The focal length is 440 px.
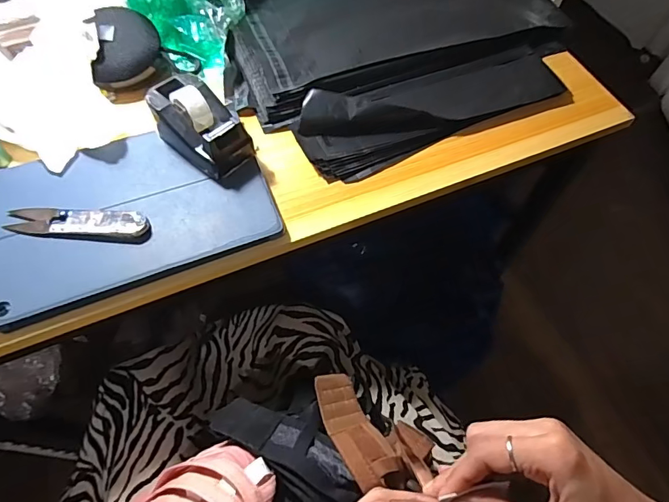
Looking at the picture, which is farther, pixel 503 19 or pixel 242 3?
pixel 503 19

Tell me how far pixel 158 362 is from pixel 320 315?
0.202 metres

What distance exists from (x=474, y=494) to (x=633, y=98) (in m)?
1.673

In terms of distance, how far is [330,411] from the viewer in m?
0.381

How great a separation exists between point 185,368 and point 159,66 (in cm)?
34.9

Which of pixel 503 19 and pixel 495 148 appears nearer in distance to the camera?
pixel 495 148

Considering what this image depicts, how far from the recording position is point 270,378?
56.9 cm

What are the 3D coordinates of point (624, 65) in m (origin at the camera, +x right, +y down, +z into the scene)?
(1.045, -0.669, 1.526)

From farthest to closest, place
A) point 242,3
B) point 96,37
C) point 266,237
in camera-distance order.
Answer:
point 242,3
point 96,37
point 266,237

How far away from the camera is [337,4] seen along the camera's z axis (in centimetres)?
55.4

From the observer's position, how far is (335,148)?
439 mm

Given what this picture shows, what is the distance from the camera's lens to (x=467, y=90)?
0.496m

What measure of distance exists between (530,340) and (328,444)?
0.853 meters

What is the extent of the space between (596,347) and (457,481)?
3.021 feet

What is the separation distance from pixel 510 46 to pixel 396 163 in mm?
233

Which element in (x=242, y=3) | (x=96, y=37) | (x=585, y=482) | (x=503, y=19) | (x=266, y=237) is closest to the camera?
(x=585, y=482)

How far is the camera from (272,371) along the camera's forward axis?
571 mm

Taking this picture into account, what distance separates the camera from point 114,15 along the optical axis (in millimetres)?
465

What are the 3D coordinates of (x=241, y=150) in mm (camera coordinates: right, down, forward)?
(-87, -95, 414)

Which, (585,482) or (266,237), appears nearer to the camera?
(585,482)

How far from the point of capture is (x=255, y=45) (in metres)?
0.489

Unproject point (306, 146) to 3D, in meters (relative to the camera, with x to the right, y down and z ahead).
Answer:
(-0.028, -0.107, 0.445)

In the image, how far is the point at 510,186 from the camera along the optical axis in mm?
651
